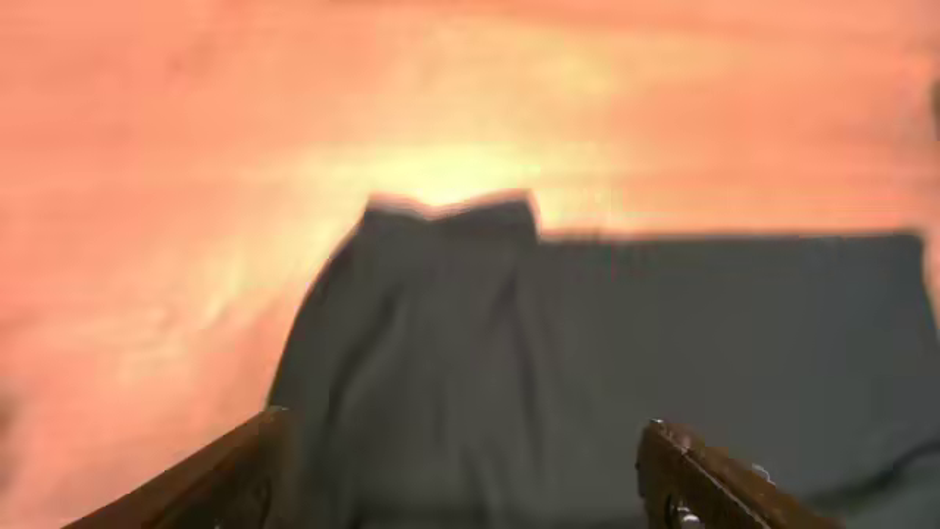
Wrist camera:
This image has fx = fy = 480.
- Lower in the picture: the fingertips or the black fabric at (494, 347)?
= the fingertips
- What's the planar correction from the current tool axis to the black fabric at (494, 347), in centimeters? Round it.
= right 2, then down 14
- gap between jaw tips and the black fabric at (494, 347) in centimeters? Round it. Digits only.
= 27
